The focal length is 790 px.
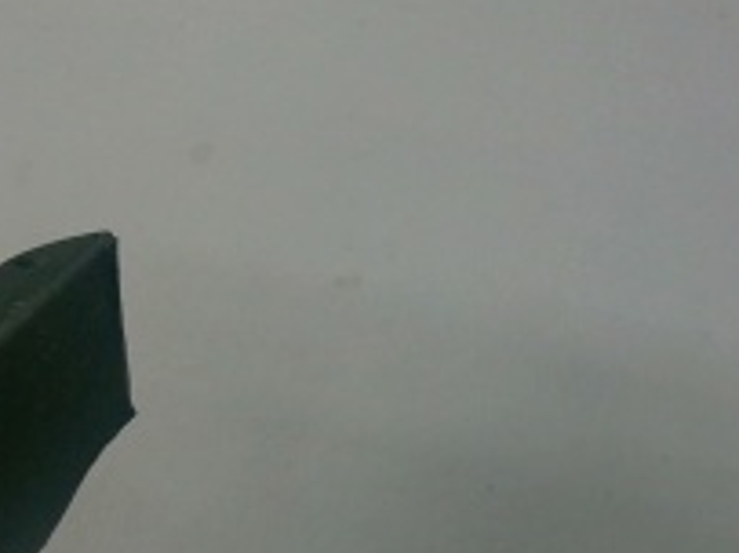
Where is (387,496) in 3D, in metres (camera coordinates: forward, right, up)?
(0.156, 0.004, -0.042)

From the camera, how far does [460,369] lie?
17.0 cm

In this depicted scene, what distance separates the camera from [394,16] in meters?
0.239

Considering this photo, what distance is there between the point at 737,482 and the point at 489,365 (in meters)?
0.052

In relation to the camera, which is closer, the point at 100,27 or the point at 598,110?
the point at 598,110

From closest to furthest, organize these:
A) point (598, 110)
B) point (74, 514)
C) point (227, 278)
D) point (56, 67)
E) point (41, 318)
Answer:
point (41, 318) → point (74, 514) → point (227, 278) → point (598, 110) → point (56, 67)

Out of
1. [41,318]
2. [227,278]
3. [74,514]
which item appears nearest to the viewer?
[41,318]

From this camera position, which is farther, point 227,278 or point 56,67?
point 56,67

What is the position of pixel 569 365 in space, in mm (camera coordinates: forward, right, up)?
(168, 43, -19)

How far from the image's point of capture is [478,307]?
0.178 metres

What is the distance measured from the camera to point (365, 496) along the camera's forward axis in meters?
0.157

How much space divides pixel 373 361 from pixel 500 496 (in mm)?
39

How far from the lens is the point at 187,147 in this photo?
215 millimetres

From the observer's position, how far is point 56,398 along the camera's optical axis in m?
0.082

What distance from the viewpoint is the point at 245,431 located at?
0.167 meters

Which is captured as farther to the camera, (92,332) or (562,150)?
(562,150)

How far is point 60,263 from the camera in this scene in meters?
0.086

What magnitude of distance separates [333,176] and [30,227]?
78 millimetres

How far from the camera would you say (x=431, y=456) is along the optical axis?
16.0cm

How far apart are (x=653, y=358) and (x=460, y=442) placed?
45mm

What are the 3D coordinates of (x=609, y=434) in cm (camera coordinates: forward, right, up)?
(15.9, 4.8, -3.2)

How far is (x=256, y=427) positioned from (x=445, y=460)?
4.0cm

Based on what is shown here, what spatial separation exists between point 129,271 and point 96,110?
60 mm
